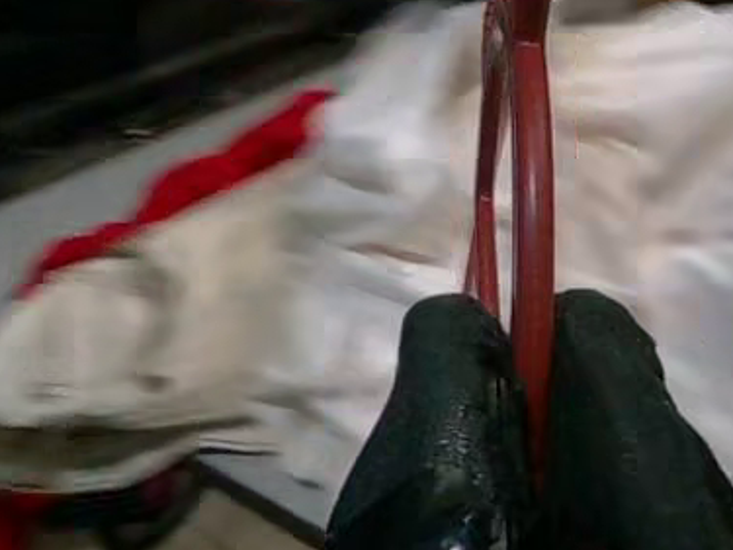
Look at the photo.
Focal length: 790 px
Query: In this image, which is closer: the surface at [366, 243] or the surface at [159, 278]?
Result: The surface at [366, 243].
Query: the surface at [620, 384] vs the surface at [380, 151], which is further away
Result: The surface at [380, 151].
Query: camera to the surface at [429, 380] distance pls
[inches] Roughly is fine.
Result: 3 inches.
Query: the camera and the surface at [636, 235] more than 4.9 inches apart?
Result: Yes.
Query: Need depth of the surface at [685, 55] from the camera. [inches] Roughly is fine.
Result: 12 inches.
